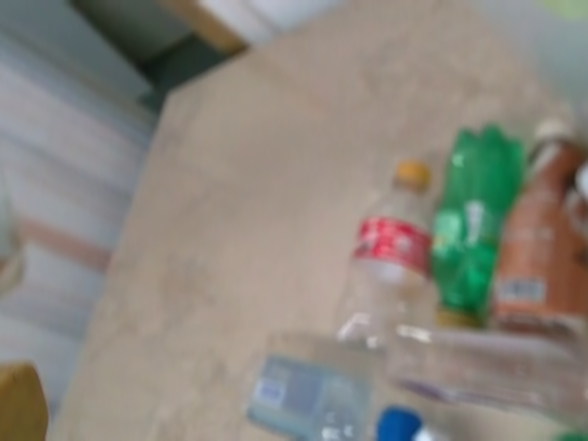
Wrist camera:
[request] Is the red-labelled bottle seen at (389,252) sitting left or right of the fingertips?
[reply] Right.
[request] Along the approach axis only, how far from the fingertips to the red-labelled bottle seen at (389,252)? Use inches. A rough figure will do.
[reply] 12 inches.
